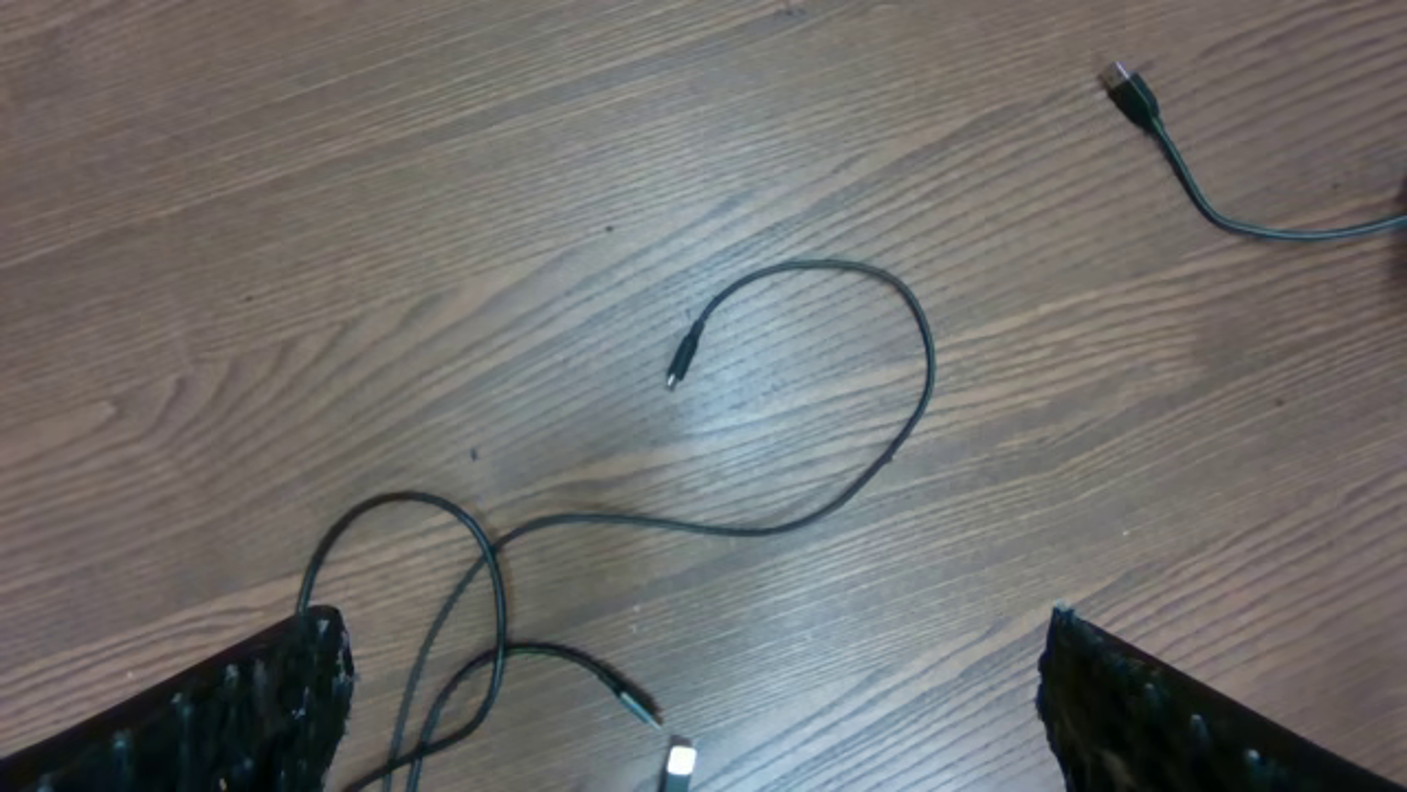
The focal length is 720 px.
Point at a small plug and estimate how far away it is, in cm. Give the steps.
Location: (1126, 86)
Opposite edges: (1105, 68), (1160, 122)
Size in the image = √((1160 − 1105)² + (122 − 68)²) = 77 px
Real size ≈ 4.6 cm
Depth = focal length × real size / size in the image = 720 × 4.6 / 77 = 43.0 cm
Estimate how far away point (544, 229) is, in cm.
40.6
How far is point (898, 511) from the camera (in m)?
0.41
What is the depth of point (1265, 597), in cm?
41.9
